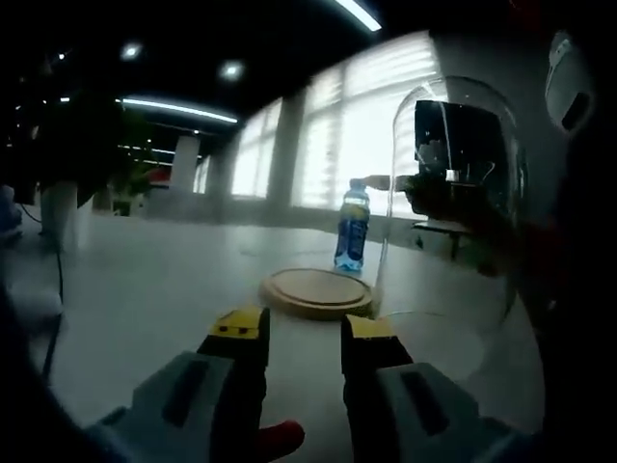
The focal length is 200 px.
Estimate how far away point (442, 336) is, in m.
0.188
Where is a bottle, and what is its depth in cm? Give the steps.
Position in the image: (354, 211)
Edge pixels: (347, 269), (359, 179)
Size in the image = sqrt((359 - 347)**2 + (269 - 179)**2) = 91 px
Real size ~ 21.3 cm
Distance = focal length * real size / size in the image = 200 * 21.3 / 91 = 46.8 cm
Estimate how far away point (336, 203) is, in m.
1.921
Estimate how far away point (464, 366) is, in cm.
12.3
